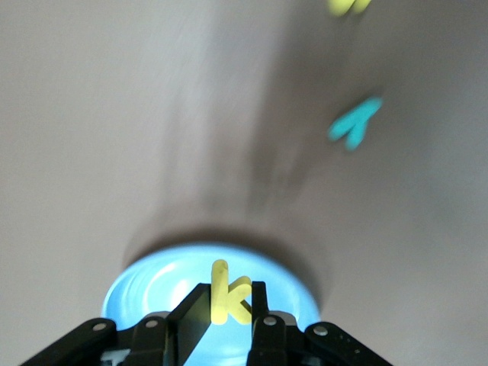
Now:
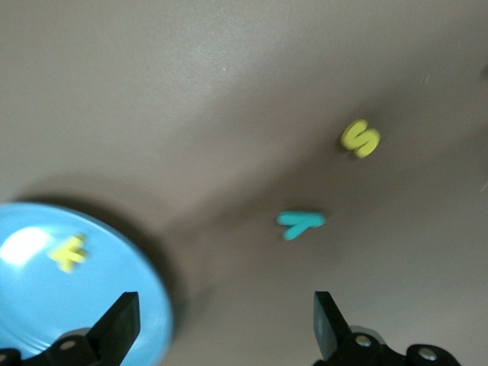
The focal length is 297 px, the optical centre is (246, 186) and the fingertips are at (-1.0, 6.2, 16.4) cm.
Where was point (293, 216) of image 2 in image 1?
[345, 119]
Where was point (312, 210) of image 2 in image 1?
[361, 100]
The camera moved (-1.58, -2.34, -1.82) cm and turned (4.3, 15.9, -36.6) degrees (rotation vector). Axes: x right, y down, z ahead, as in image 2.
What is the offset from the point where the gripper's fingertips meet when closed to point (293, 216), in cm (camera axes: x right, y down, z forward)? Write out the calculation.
Match in image 1: (345, 119)
Lens distortion: small
Corrected for the turn = (345, 119) rotated by (-4.3, -15.9, 36.6) degrees = (276, 187)
Parallax in y = 187 - 216 = -29 px
Pixels from centre = 187 - 186 = 1 px
Depth = (focal length · move down - pixels from centre · move ahead) / parallax = (297 · (-2.34) - 1 · (-1.82)) / (-29) = (-694.98 - (-1.82)) / (-29) = -693.16 / (-29) = 23.9 cm
Right of the camera = (x - centre x) · depth / focal length = (293 - 246) · 23.9 / 297 = 3.8 cm
Down from the camera = (y - centre y) · depth / focal length = (216 - 186) · 23.9 / 297 = 2.4 cm
Offset = (right, down, depth) - fingertips = (3.8, 2.4, 23.9) - (-1.0, 6.2, 16.4) = (4.8, -3.8, 7.5) cm
Between the fingers? no
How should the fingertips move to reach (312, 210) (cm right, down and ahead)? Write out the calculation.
Match in image 1: (361, 100)
Lens distortion: small
Corrected for the turn = (361, 100) rotated by (-4.3, -15.9, 36.6) degrees = (296, 181)
Parallax in y = 181 - 210 = -29 px
Pixels from centre = 181 - 186 = -5 px
Depth = (focal length · move down - pixels from centre · move ahead) / parallax = (297 · (-2.34) - (-5) · (-1.82)) / (-29) = (-694.98 - 9.1) / (-29) = -704.08 / (-29) = 24.3 cm
Right of the camera = (x - centre x) · depth / focal length = (312 - 246) · 24.3 / 297 = 5.4 cm
Down from the camera = (y - centre y) · depth / focal length = (210 - 186) · 24.3 / 297 = 2.0 cm
Offset = (right, down, depth) - fingertips = (5.4, 2.0, 24.3) - (-1.0, 6.2, 16.4) = (6.4, -4.2, 7.9) cm
Between the fingers? no
